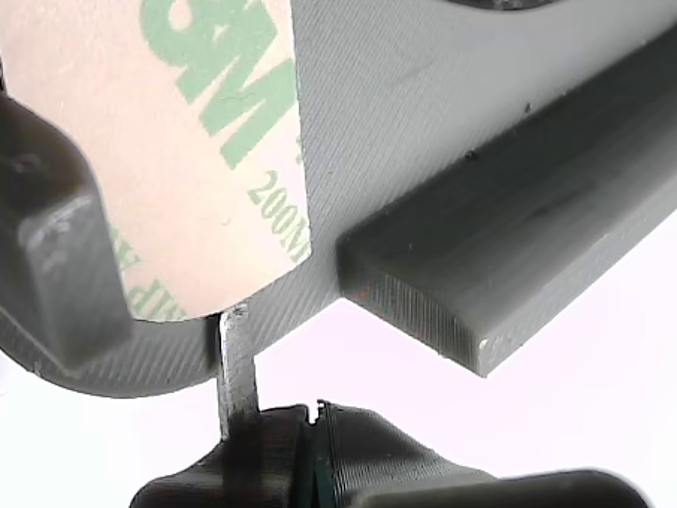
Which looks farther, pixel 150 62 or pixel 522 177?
pixel 522 177

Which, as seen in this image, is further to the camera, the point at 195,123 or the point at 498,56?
the point at 498,56

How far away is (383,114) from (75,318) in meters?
0.057

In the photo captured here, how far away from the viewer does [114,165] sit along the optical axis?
88mm

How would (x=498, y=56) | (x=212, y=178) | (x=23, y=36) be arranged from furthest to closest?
(x=498, y=56), (x=212, y=178), (x=23, y=36)

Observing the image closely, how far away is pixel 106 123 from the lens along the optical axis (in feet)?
0.281

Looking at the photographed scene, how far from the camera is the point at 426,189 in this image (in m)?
0.124

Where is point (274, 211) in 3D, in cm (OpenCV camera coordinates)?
(-0.7, -0.4, 10.6)

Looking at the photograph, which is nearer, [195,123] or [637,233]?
[195,123]

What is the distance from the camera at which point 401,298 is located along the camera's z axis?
0.374 feet

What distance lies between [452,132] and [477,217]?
0.039 ft

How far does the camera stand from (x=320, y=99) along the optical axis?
10.6 centimetres

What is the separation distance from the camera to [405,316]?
11.5 cm

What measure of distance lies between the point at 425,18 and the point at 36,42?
0.050 meters

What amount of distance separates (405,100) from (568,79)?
0.035 m

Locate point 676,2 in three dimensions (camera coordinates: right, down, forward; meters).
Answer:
(0.054, -0.041, 0.156)

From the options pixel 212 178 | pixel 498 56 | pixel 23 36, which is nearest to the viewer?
pixel 23 36

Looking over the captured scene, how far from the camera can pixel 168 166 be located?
3.65 inches

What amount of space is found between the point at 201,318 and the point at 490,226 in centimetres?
3.6

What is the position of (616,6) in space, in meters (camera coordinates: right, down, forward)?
(0.040, -0.036, 0.142)

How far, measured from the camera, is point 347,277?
11.9 centimetres

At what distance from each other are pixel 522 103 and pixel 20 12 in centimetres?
7.8

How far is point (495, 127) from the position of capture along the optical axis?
132 mm
